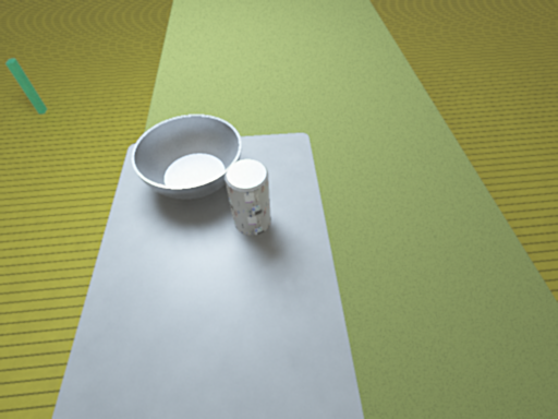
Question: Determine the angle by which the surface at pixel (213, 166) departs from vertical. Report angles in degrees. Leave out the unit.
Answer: 90

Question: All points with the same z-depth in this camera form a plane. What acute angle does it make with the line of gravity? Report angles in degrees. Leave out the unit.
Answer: 52

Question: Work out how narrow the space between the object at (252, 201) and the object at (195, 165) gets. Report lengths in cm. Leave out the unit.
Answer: 3.3

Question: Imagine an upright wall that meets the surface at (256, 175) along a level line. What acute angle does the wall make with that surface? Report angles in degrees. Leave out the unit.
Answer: 90

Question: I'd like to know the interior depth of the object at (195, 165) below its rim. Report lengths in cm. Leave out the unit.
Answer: 6.8

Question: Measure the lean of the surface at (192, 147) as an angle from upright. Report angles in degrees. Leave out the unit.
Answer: 45

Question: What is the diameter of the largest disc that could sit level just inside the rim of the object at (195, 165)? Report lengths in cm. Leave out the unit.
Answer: 19.1

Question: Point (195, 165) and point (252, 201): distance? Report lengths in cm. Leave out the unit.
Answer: 23.1

